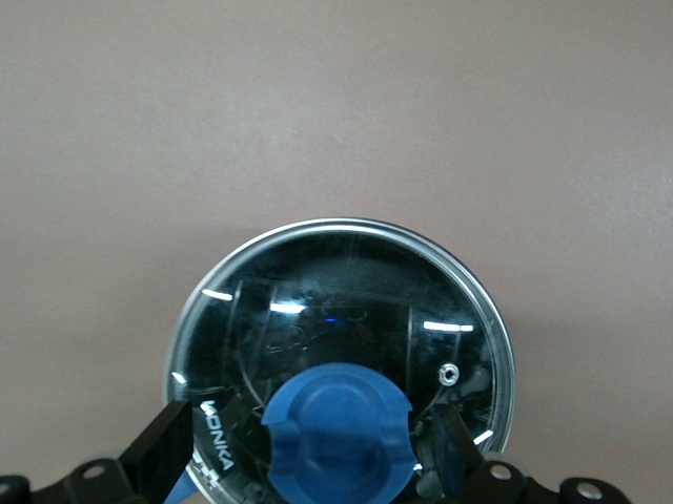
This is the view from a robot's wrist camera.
### What left/right and up/down correction puts the blue knob dead ahead of the jaws? Answer in m. Number only. Positive means left and up.
[-0.009, -0.002]

### Could you estimate how far the blue knob is from the camera? Answer in m. Number only.
0.149

